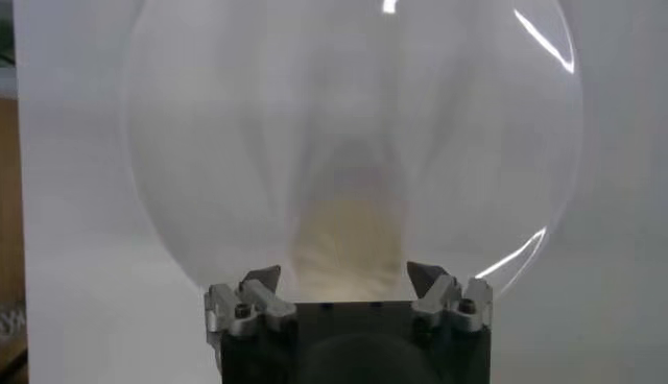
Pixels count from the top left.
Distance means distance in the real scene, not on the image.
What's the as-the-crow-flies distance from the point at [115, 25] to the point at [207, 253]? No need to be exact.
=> about 17 cm
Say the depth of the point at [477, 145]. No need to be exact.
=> about 26 cm
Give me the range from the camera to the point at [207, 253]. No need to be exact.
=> about 25 cm
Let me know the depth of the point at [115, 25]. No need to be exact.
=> about 23 cm
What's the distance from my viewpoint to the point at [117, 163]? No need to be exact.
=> about 24 cm
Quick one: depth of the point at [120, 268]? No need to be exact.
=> about 25 cm
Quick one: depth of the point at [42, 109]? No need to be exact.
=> about 23 cm
